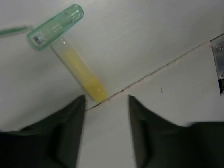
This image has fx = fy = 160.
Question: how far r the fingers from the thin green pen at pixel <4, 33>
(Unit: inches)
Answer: around 6.8 in

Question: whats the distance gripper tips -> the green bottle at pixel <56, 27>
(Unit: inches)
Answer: around 5.2 in

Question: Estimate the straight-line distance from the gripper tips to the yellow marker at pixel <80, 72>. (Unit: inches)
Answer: around 4.4 in

